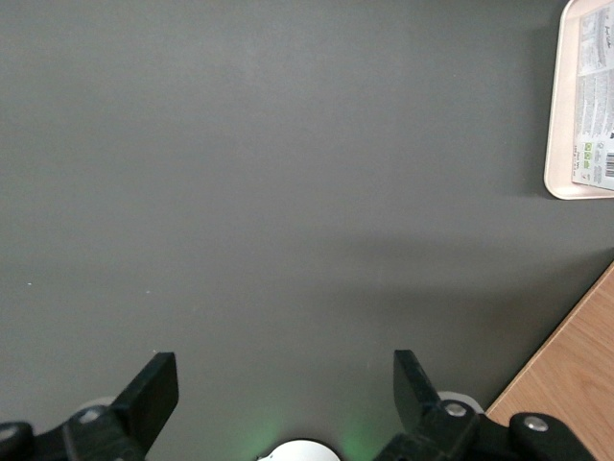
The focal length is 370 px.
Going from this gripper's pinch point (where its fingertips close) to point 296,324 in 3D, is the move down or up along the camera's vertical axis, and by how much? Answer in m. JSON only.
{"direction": "down", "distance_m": 0.095}

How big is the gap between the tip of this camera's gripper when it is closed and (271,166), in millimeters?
422

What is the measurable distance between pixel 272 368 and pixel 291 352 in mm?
46

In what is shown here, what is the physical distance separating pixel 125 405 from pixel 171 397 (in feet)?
0.11

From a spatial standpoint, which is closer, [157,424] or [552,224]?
[157,424]

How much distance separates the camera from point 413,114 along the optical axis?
20.42 inches

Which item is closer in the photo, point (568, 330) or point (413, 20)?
point (413, 20)

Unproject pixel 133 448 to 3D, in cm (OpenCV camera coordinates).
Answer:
(-4.2, 5.0, 8.8)

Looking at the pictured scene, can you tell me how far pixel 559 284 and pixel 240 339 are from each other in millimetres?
517

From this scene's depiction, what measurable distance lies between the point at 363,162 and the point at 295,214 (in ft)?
0.41

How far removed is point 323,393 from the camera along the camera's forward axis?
65.2 centimetres

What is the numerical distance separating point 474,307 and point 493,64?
1.166ft

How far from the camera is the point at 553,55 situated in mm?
487

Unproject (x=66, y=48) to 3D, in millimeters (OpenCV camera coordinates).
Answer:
(-349, -268, 531)

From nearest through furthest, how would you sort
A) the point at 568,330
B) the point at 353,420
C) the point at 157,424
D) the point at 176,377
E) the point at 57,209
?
the point at 157,424, the point at 176,377, the point at 568,330, the point at 57,209, the point at 353,420

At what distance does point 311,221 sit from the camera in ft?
1.87

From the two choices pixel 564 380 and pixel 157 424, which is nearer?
pixel 157 424

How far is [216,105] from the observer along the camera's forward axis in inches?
21.10

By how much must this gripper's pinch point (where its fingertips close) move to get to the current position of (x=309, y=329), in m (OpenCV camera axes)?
(0.011, 0.105, 0.457)

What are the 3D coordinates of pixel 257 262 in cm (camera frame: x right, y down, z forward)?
(-8.3, 4.3, 59.6)

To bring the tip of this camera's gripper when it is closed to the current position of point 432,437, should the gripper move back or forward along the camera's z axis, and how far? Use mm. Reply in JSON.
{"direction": "back", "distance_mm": 71}

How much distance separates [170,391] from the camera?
14.4 cm

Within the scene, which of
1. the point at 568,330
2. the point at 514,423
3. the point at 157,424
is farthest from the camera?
the point at 568,330

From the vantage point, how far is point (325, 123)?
20.91 inches

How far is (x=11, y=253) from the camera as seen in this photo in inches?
24.57

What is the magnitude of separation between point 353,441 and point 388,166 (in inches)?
19.43

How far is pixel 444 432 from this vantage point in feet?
0.31
